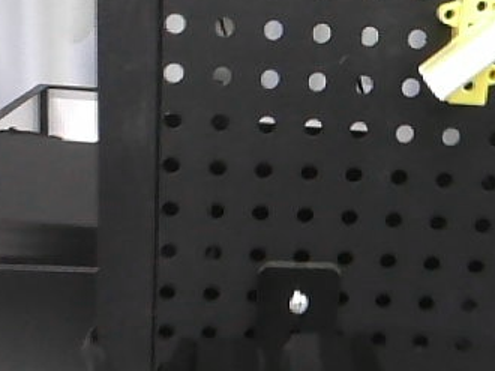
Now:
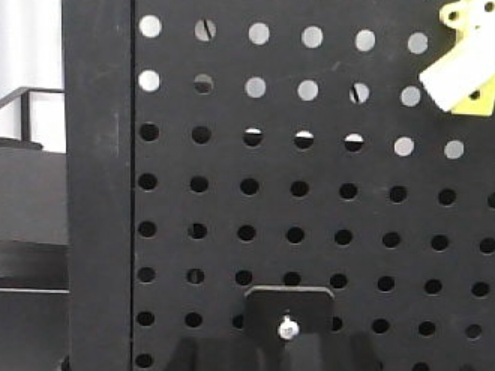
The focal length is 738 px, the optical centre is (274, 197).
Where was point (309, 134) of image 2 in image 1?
[318, 122]
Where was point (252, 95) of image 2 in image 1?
[267, 86]
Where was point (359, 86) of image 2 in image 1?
[364, 78]
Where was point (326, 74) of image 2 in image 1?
[334, 67]
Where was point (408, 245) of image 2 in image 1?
[409, 225]
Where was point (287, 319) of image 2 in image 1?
[297, 293]
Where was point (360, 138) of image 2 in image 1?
[365, 126]
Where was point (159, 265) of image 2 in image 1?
[181, 242]
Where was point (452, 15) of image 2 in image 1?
[448, 13]
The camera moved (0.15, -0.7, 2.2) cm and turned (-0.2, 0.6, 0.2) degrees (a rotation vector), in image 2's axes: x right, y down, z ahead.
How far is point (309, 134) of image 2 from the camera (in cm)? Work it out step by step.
In image 1: (318, 122)
Lens distortion: small
Without the rotation = (318, 122) rotated by (0.2, -0.6, -0.2) degrees = (310, 119)
Parallax in y = 119 − 134 = -15 px
Pixels from centre = 119 − 197 = -78 px
Depth = (focal length × move down − pixels from centre × move ahead) / parallax = (738 × (-0.7) − (-78) × 2.2) / (-15) = (-516.6 − (-171.6)) / (-15) = -345 / (-15) = 23.0 cm
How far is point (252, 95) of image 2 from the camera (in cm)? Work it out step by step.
In image 1: (267, 86)
Lens distortion: small
Without the rotation = (267, 86) rotated by (0.2, -0.6, -0.2) degrees = (259, 83)
Parallax in y = 83 − 95 = -12 px
Pixels from centre = 83 − 197 = -114 px
Depth = (focal length × move down − pixels from centre × move ahead) / parallax = (738 × (-0.7) − (-114) × 2.2) / (-12) = (-516.6 − (-250.8)) / (-12) = -265.8 / (-12) = 22.2 cm
